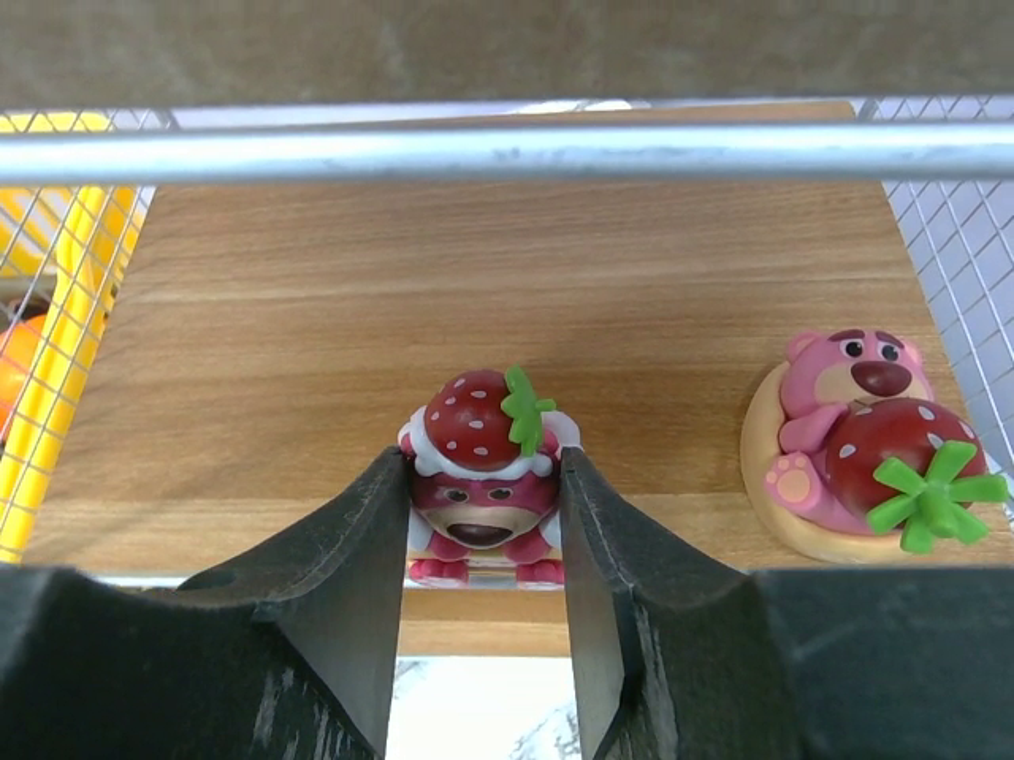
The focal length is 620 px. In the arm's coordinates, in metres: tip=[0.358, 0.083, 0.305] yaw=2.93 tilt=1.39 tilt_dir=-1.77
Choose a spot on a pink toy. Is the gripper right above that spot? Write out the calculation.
Pink toy: at (484, 444)
Spot straight below the gripper: (486, 465)
Error right in the image ≈ 0.002 m
Error up in the image ≈ -0.003 m
Image right, in the arm's axes = (cos(yaw), sin(yaw)) = (cos(2.93), sin(2.93)) = (-0.978, 0.210)
Image up, in the arm's axes = (-sin(yaw), cos(yaw)) = (-0.210, -0.978)
Move = error right * image right + error up * image up = 0.002 * (-0.978, 0.210) + (-0.003) * (-0.210, -0.978) = (-0.001, 0.003) m
Goal = tip + move = (0.358, 0.083) + (-0.001, 0.003) = (0.357, 0.086) m
Length of the move = sqrt((-0.001)^2 + 0.003^2) = 0.003 m
Lined up (within 0.02 m)? 0.003 < 0.02, so yes
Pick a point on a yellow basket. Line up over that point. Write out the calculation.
Yellow basket: at (68, 238)
Spot straight below the gripper: (486, 465)
Error right in the image ≈ -0.176 m
Error up in the image ≈ 0.121 m
Image right, in the arm's axes = (cos(yaw), sin(yaw)) = (cos(2.93), sin(2.93)) = (-0.978, 0.210)
Image up, in the arm's axes = (-sin(yaw), cos(yaw)) = (-0.210, -0.978)
Move = error right * image right + error up * image up = -0.176 * (-0.978, 0.210) + 0.121 * (-0.210, -0.978) = (0.147, -0.155) m
Goal = tip + move = (0.358, 0.083) + (0.147, -0.155) = (0.505, -0.072) m
Length of the move = sqrt(0.147^2 + (-0.155)^2) = 0.214 m
Lined up already (within 0.02 m)? 0.214 >= 0.02, so no
